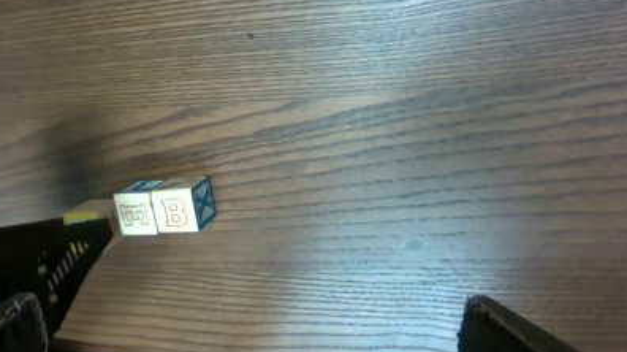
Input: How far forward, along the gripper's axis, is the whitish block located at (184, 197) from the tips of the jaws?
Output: Around 0.212 meters.
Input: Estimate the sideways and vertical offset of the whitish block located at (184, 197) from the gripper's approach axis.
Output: Left by 0.043 meters and down by 0.103 meters.
